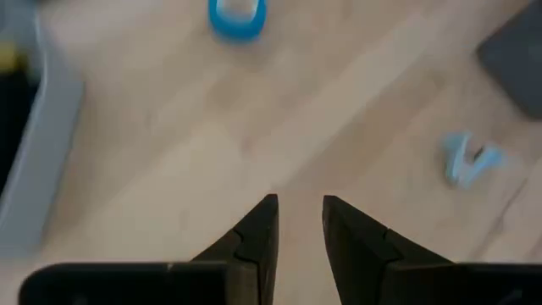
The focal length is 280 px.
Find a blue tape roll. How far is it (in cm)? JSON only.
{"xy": [240, 30], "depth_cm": 28.5}
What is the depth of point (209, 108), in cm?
27.7
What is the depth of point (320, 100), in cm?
29.9
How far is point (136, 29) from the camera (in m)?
0.286
